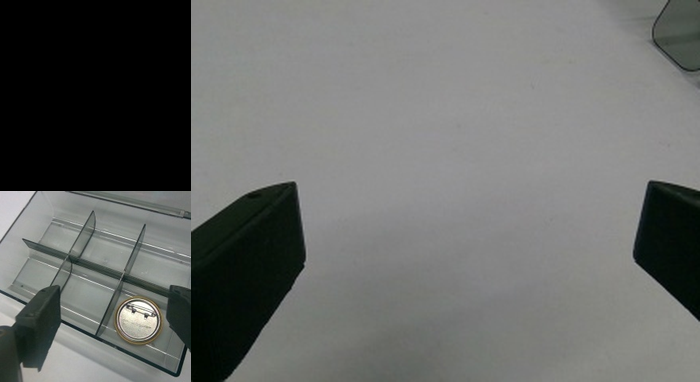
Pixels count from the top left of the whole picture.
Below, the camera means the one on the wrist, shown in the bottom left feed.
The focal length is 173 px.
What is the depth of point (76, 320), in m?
0.174
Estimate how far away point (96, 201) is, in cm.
18.5
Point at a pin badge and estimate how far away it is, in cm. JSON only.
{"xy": [138, 321], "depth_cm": 15.9}
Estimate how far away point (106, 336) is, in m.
0.162
